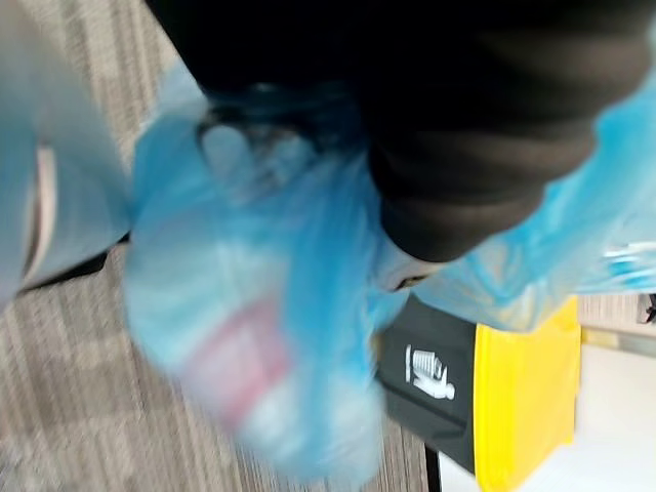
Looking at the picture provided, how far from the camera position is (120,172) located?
0.431 feet

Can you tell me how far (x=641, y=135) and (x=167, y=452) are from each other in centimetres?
70.1

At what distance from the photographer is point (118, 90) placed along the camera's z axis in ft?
1.550

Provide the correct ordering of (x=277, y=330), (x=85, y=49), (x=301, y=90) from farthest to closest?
(x=85, y=49), (x=277, y=330), (x=301, y=90)

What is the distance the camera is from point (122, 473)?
19.38 inches

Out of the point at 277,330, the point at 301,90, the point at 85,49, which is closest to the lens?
the point at 301,90

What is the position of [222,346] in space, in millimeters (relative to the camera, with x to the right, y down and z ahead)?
(-37, 29, 98)

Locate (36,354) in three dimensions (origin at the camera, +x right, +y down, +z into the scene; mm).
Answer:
(-419, 138, 423)

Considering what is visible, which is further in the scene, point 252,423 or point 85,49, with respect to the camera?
point 85,49

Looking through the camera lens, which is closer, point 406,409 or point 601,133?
point 601,133

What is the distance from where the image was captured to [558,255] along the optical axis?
0.115m

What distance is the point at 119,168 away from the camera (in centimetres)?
13.2

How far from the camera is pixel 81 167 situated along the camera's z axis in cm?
10.9

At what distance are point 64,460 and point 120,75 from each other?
1.908ft

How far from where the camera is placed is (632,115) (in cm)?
7.2

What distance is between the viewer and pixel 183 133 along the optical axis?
0.284 feet

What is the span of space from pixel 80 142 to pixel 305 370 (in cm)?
11.4

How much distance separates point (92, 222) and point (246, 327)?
0.240ft

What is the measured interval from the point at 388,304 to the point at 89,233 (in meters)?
0.113

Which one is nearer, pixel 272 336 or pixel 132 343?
pixel 272 336

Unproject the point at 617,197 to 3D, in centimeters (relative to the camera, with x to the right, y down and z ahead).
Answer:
(8.9, -1.8, 9.9)

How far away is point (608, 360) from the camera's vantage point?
1.911ft

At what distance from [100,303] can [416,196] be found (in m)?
0.561
